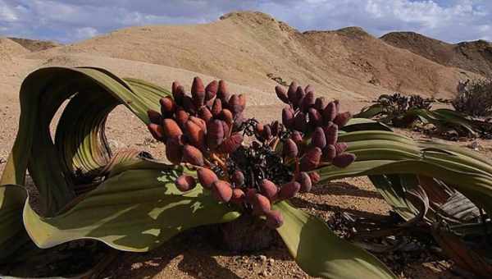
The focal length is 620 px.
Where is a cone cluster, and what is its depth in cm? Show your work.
Location: (257, 162)
Edge pixels: (149, 130), (354, 157)
Apparent size = √((354 − 149)² + (157 − 130)²) = 207 px
Actual size ≈ 37.2 cm
Depth = focal length × actual size ÷ apparent size = 620 × 37.2 ÷ 207 = 111.4 cm
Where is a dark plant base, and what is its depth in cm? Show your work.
Location: (247, 235)
Edge pixels: (217, 231), (278, 235)
Apparent size = √((278 − 217)² + (235 − 231)²) = 61 px
Actual size ≈ 11.9 cm
Depth = focal length × actual size ÷ apparent size = 620 × 11.9 ÷ 61 = 121.0 cm
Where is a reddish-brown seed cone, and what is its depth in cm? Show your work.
Location: (215, 134)
Edge pixels: (213, 149), (216, 119)
Apparent size = √((216 − 213)² + (149 − 119)²) = 30 px
Actual size ≈ 5.1 cm
Depth = focal length × actual size ÷ apparent size = 620 × 5.1 ÷ 30 = 105.4 cm
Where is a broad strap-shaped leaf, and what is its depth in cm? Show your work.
Location: (130, 213)
Edge pixels: (25, 226), (237, 212)
Apparent size = √((237 − 25)² + (226 − 212)²) = 212 px
Actual size ≈ 38.2 cm
Depth = focal length × actual size ÷ apparent size = 620 × 38.2 ÷ 212 = 111.7 cm
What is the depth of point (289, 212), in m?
1.132
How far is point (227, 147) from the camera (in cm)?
106.7
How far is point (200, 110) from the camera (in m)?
1.165
